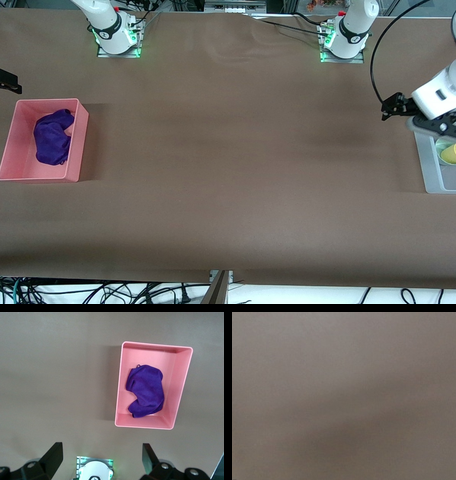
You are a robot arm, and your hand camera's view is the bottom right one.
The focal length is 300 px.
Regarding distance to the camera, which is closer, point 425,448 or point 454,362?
point 454,362

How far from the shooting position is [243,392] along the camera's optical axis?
1.781ft

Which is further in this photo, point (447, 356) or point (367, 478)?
point (367, 478)

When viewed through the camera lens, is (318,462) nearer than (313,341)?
No

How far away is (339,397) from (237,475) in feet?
0.824

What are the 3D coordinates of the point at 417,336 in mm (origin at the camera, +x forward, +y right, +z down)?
(524, 132, -109)

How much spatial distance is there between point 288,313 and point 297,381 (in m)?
0.124

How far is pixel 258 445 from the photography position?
0.565 m

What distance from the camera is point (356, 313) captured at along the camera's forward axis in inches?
20.27

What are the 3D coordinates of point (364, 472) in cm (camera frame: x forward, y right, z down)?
(57.8, 3.9, 14.7)

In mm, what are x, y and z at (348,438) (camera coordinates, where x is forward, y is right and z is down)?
(563, 8, 79)

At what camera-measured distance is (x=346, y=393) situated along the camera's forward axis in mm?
545

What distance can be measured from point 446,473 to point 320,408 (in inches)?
10.81

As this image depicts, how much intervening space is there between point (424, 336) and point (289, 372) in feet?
0.827

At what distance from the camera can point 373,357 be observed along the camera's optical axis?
53.2 centimetres

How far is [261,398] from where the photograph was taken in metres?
0.545

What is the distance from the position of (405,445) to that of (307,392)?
0.211m

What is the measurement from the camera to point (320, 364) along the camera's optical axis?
53.3 centimetres

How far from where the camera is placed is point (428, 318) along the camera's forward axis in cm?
51.7

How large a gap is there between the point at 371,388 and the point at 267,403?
0.193 m

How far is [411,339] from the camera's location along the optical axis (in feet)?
1.723
